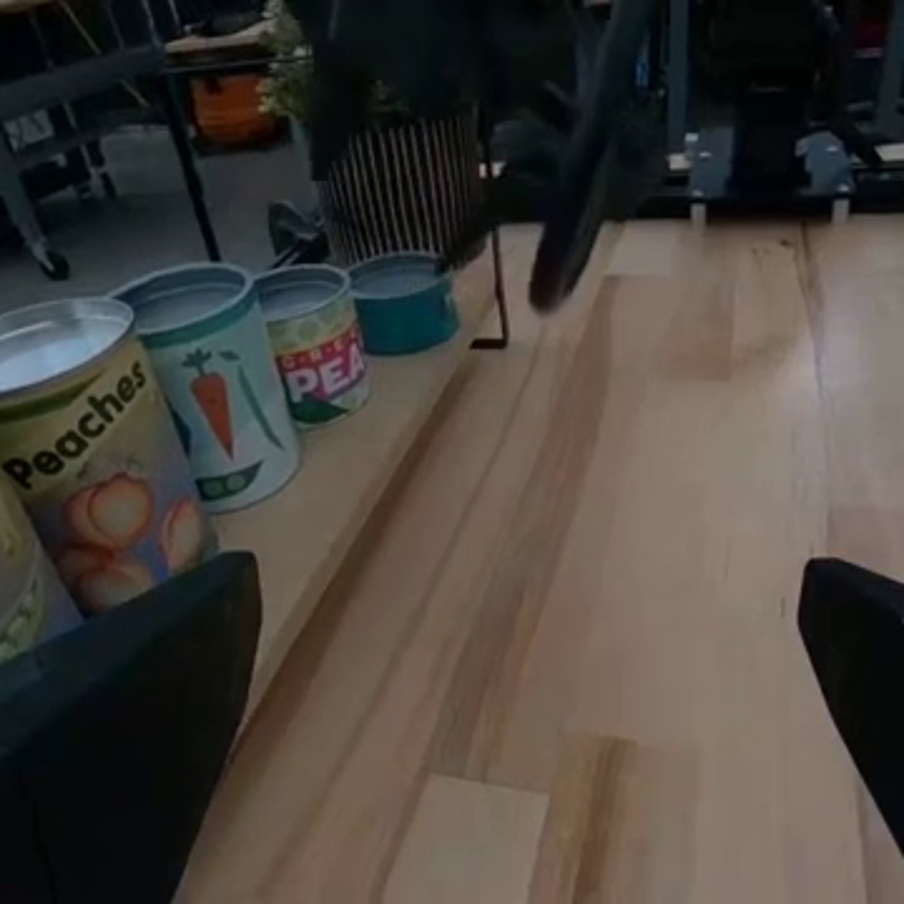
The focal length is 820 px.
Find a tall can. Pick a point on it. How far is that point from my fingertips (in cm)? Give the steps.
Where the fingertips would meet: at (550, 602), depth ≈ 11.0 cm
Tall can: at (305, 292), depth ≈ 38.5 cm
Ahead = object depth − fingertip depth = 38.5 − 11.0 = 27.5 cm
Right of the fingertips ≈ -9.0 cm
Down from the fingertips ≈ -9.8 cm
Total distance = √(ahead² + right² + down²) = √(27.5² + (-9.0)² + (-9.8)²) = 30.5 cm
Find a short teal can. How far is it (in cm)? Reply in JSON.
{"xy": [400, 287], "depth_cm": 43.7}
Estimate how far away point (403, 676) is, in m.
0.312
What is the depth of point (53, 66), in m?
3.486
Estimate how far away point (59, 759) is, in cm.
6.2
